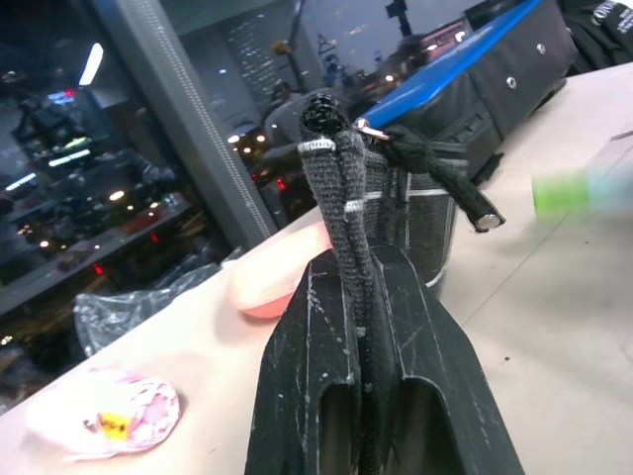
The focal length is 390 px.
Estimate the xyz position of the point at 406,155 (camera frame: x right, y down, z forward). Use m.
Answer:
(0.024, -0.022, 0.104)

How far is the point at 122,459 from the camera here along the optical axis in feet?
0.99

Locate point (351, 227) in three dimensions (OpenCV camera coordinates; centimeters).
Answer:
(0.6, -0.2, 6.9)

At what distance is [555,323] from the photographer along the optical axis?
0.23 metres

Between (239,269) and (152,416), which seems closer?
(152,416)

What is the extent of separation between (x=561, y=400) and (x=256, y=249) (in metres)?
0.47

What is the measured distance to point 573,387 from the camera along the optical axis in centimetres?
19.2

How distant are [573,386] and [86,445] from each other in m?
0.30

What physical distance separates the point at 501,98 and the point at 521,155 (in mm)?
90

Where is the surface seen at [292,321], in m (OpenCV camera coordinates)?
(-0.004, 0.014, 0.067)

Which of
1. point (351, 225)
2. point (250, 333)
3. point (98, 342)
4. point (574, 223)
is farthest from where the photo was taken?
point (98, 342)

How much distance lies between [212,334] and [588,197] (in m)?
0.38

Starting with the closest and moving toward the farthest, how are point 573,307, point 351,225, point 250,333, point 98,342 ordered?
point 351,225 < point 573,307 < point 250,333 < point 98,342

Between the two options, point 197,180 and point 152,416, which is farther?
point 197,180

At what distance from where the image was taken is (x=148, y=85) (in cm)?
75.4

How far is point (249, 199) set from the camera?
32.07 inches

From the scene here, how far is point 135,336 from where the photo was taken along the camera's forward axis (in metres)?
0.54

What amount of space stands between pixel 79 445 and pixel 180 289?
1.916 feet

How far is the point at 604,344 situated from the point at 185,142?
759 mm

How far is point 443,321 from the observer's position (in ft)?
0.22

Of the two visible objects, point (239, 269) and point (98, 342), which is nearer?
point (239, 269)

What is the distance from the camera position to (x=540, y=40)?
1.503 feet

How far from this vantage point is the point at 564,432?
0.17 meters
